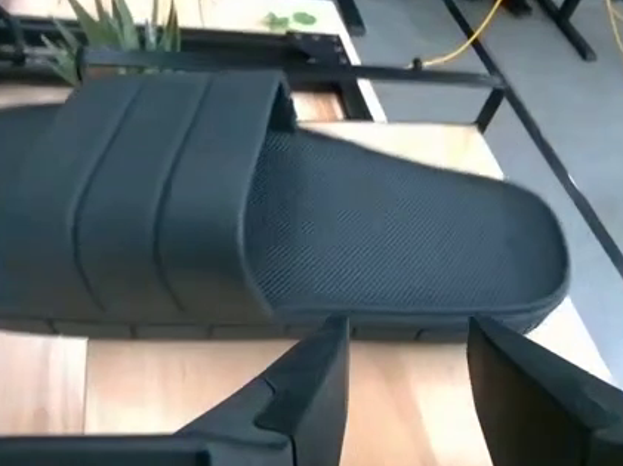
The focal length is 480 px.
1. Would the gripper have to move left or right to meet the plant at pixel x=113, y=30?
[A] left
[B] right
A
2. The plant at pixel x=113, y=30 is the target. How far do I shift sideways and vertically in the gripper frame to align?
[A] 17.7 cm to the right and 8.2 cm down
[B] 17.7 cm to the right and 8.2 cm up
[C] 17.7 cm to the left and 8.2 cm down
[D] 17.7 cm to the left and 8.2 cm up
D
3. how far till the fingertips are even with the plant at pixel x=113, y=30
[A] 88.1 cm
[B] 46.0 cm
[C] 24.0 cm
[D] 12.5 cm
C
